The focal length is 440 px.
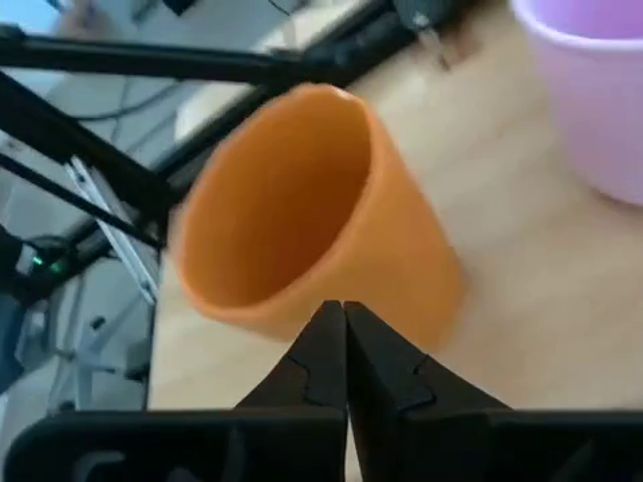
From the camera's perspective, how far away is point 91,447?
35 millimetres

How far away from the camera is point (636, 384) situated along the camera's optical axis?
0.145 metres

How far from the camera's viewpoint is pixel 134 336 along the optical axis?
1.795 meters

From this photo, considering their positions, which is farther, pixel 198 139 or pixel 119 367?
pixel 119 367

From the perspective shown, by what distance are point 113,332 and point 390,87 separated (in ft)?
5.888

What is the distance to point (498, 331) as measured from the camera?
0.177 metres

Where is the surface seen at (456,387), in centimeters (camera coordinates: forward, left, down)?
(6.6, -2.0, 2.2)

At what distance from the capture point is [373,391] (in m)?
0.077

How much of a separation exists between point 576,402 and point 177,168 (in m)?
0.417

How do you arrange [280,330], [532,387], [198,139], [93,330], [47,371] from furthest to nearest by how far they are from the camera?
[47,371] → [93,330] → [198,139] → [532,387] → [280,330]

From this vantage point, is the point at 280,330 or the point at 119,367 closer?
the point at 280,330

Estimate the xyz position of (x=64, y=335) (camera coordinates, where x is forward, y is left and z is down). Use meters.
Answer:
(1.911, 1.163, 0.428)

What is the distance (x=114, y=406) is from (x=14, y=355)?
48.8 centimetres

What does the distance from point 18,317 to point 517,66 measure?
5.181ft

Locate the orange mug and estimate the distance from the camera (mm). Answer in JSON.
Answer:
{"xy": [299, 216], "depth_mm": 183}

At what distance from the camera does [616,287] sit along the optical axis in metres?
0.161

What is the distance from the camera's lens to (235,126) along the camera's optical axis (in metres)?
0.438

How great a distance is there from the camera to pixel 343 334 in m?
0.086
